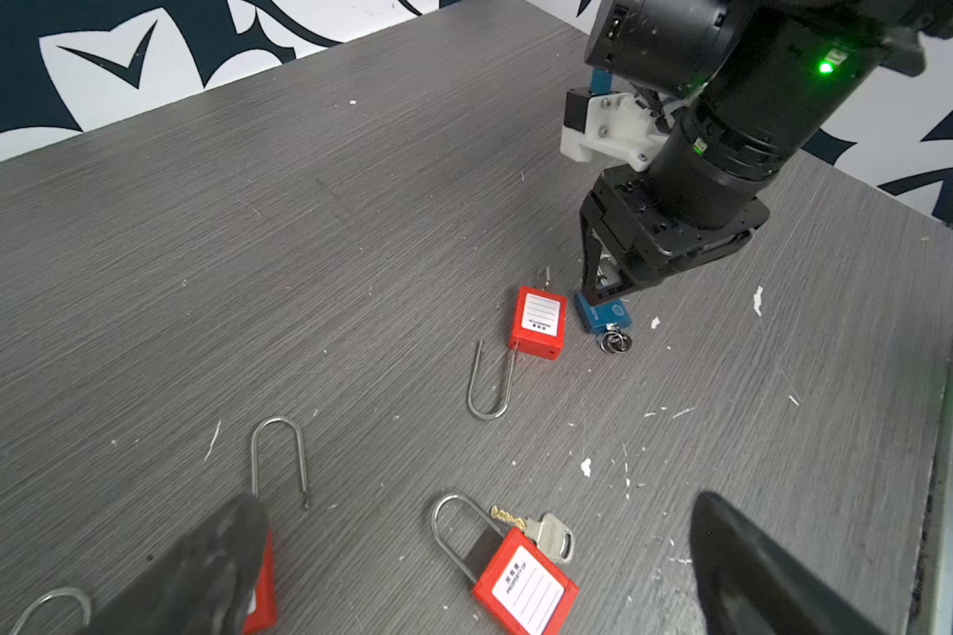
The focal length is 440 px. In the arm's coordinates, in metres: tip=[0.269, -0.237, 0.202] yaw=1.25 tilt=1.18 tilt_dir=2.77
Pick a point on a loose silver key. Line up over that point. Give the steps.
Loose silver key: at (547, 534)
Spot straight below the gripper: (431, 615)
Offset right in the image ~ 0.069 m
Offset up in the image ~ 0.037 m
Image right, in the arm's axes = (cos(yaw), sin(yaw)) = (cos(1.25), sin(1.25)) = (0.315, 0.949)
Image up, in the arm's axes = (-sin(yaw), cos(yaw)) = (-0.949, 0.315)
Move = offset right * image right + offset up * image up = 0.069 * (0.315, 0.949) + 0.037 * (-0.949, 0.315) = (-0.013, 0.077) m
Target = tip + move = (0.269, -0.237) + (-0.013, 0.077) = (0.256, -0.160) m
Length of the move = sqrt((-0.013)**2 + 0.077**2) = 0.078 m
Lined up before moving (within 0.02 m)? 0.078 >= 0.02, so no
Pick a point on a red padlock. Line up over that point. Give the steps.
Red padlock: at (527, 589)
Spot straight below the gripper: (431, 615)
Offset right in the image ~ 0.051 m
Offset up in the image ~ 0.008 m
Image right, in the arm's axes = (cos(yaw), sin(yaw)) = (cos(1.25), sin(1.25)) = (0.315, 0.949)
Image up, in the arm's axes = (-sin(yaw), cos(yaw)) = (-0.949, 0.315)
Move = offset right * image right + offset up * image up = 0.051 * (0.315, 0.949) + 0.008 * (-0.949, 0.315) = (0.008, 0.051) m
Target = tip + move = (0.269, -0.237) + (0.008, 0.051) = (0.277, -0.186) m
Length of the move = sqrt(0.008**2 + 0.051**2) = 0.052 m
Lined up before moving (within 0.02 m)? 0.052 >= 0.02, so no
